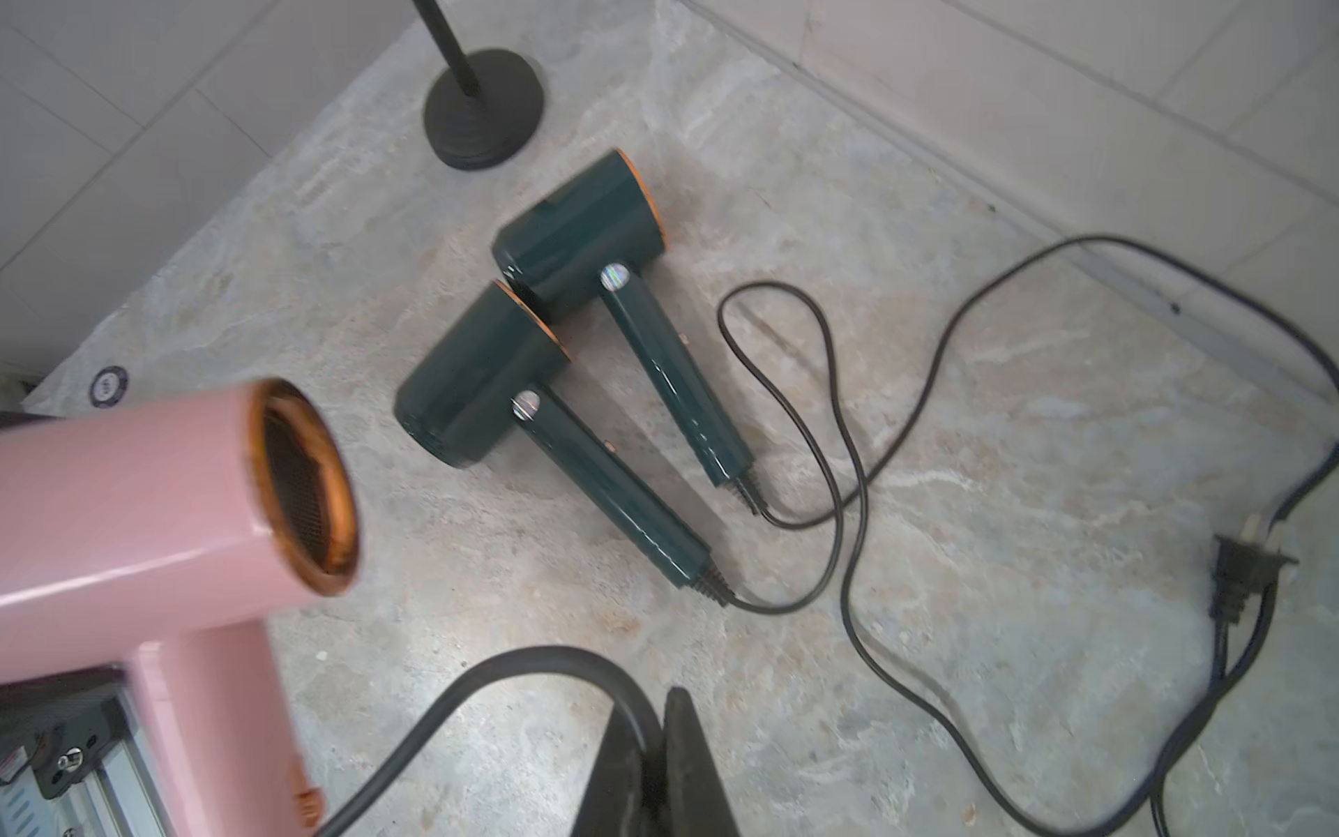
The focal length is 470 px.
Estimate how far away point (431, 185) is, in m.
0.446
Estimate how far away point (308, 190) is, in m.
0.472
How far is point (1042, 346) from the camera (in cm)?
32.1
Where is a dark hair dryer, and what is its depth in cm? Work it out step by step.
Pixel: (579, 248)
Endpoints: (550, 195), (751, 484)
Size in pixels = √((751 - 550)² + (484 - 195)²) = 352 px
True size ≈ 23.5 cm
Distance from the camera = focal length × true size / size in pixels = 470 × 23.5 / 352 = 31.4 cm
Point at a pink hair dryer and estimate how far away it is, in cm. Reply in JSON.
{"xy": [178, 518], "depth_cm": 14.9}
